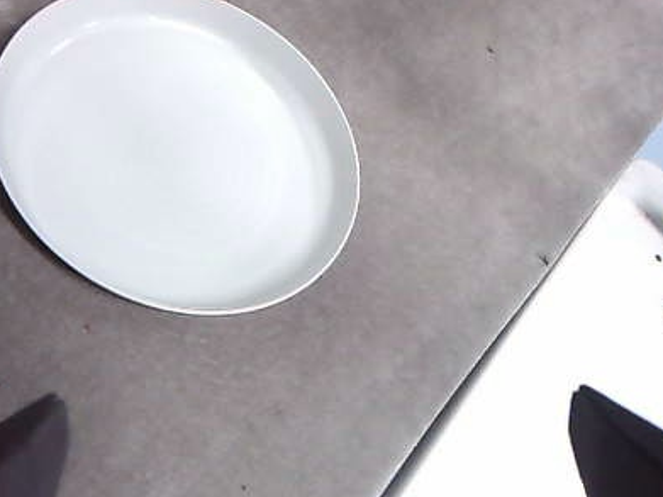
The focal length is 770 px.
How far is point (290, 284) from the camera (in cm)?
38.1
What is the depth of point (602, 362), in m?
0.470
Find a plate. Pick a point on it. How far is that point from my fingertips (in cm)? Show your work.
Where the fingertips would meet: pixel (327, 411), depth: about 12.3 cm
Plate: pixel (173, 146), depth: about 39.4 cm
Forward = object depth - fingertip depth = 39.4 - 12.3 = 27.1 cm
Right of the fingertips: about -7.7 cm
Down from the fingertips: about -7.1 cm
Total distance = sqrt(forward^2 + right^2 + down^2) = sqrt(27.1^2 + (-7.7)^2 + (-7.1)^2) = 29.1 cm
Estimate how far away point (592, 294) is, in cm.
49.2
